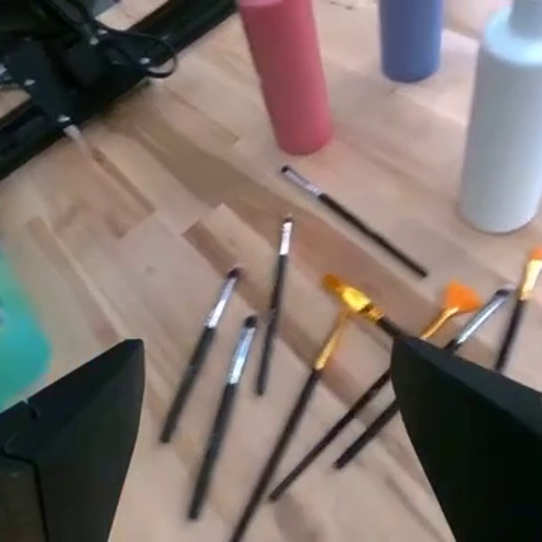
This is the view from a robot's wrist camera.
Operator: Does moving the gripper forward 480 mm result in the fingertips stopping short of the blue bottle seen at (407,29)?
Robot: No
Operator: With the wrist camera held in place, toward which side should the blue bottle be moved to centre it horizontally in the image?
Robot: left
